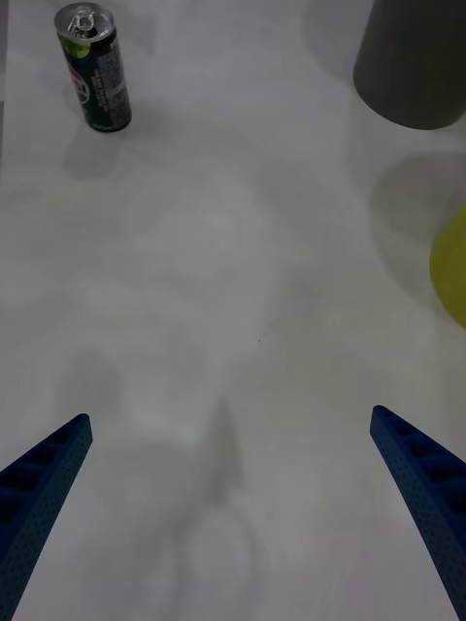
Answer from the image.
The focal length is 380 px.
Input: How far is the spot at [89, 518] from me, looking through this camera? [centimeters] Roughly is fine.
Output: 28
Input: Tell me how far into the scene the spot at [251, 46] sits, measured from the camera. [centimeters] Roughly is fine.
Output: 51
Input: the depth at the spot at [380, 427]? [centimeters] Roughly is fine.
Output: 14
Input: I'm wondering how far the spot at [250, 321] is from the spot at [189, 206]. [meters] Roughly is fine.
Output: 0.14
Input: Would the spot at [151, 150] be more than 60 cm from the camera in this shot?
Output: no
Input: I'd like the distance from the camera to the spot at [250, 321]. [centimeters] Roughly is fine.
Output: 35
